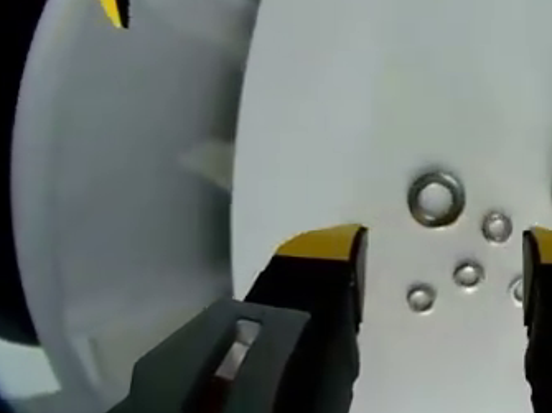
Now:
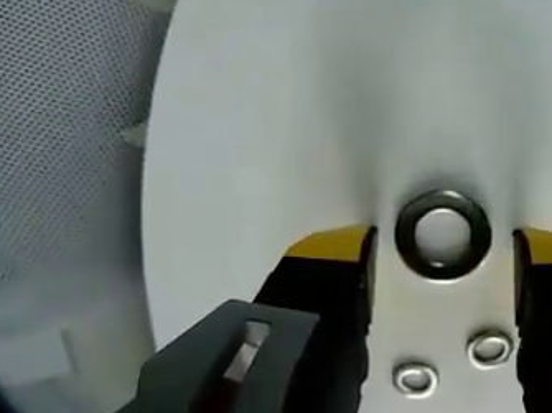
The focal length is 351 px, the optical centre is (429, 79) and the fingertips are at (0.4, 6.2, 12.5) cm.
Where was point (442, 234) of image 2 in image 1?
[435, 198]
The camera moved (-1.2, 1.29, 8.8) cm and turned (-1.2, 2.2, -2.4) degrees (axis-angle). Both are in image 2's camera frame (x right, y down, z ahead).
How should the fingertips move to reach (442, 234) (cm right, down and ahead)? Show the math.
Match in image 1: (435, 198)
Lens distortion: too large to triangulate
Depth ≈ 11.9 cm
Right of the camera ≈ 0.5 cm
Down from the camera ≈ 5.6 cm
From the fingertips = (right, down, depth) - fingertips = (0.5, 5.6, 11.9) - (0.4, 6.2, 12.5) = (0.1, -0.6, -0.6) cm
Would the fingertips close on that exact spot? yes
